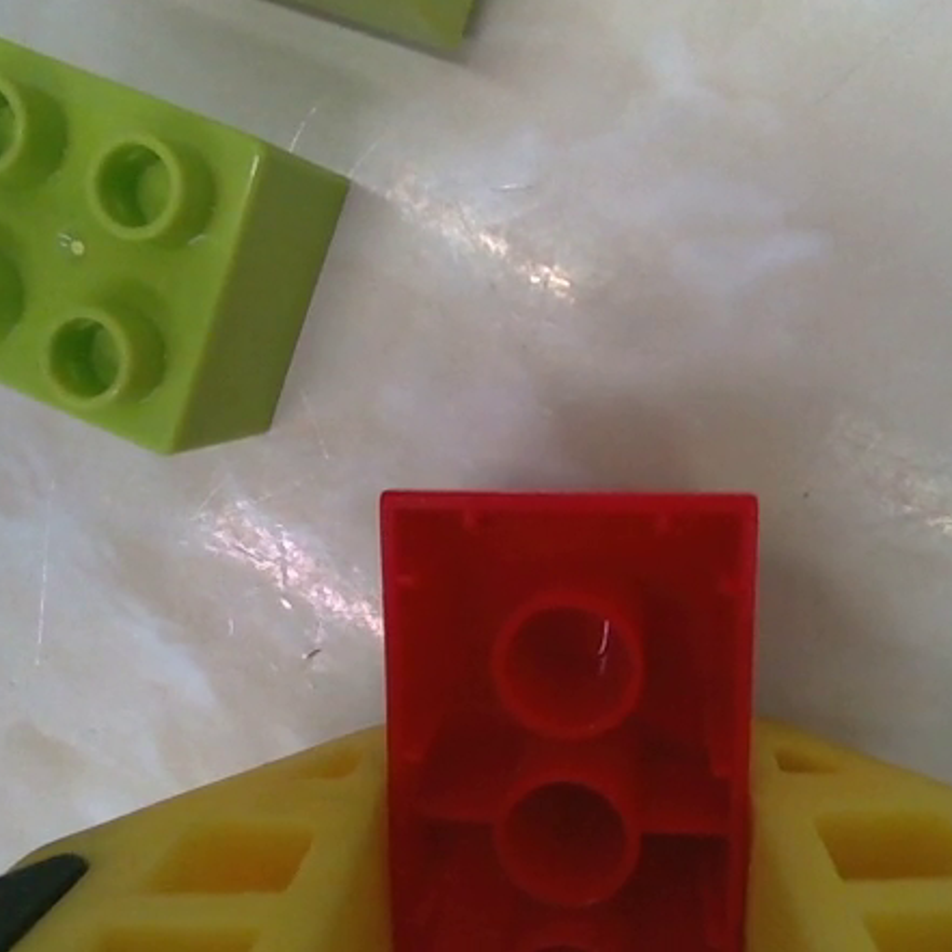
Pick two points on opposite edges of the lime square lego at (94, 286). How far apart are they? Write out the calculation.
Real size ≈ 3.0 cm
Edges: (50, 402), (165, 101)
Size in the image = √((165 − 50)² + (402 − 101)²) = 322 px
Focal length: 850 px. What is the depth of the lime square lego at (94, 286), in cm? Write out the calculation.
Depth = focal length × real size ÷ size in the image = 850 × 3.0 ÷ 322 = 7.9 cm
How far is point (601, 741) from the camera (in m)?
0.076
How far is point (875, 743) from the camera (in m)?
0.093
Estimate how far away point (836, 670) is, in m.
0.092
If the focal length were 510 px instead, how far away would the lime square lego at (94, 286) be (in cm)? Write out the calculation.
Depth = focal length × real size ÷ size in the image = 510 × 3.0 ÷ 322 = 4.8 cm
